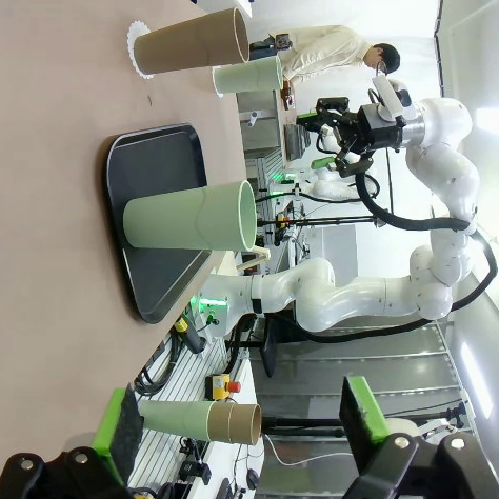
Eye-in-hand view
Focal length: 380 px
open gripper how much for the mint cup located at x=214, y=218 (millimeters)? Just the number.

70

